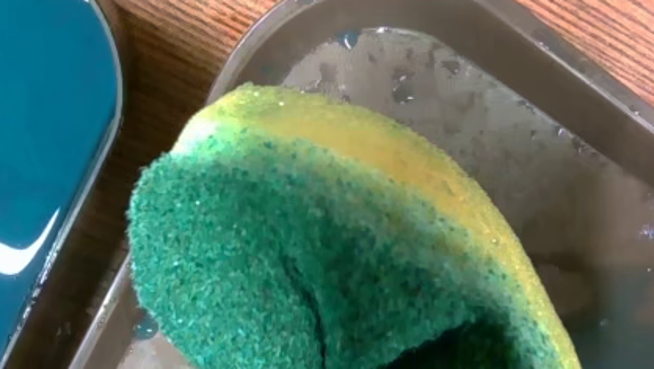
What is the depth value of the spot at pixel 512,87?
The depth of the spot at pixel 512,87 is 13.9 centimetres.

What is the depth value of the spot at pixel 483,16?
The depth of the spot at pixel 483,16 is 12.0 centimetres.

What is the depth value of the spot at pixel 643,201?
The depth of the spot at pixel 643,201 is 15.6 centimetres.

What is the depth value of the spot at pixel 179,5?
The depth of the spot at pixel 179,5 is 12.7 centimetres.

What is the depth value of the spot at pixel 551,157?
The depth of the spot at pixel 551,157 is 14.9 centimetres.

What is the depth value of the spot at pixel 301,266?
The depth of the spot at pixel 301,266 is 6.9 centimetres.

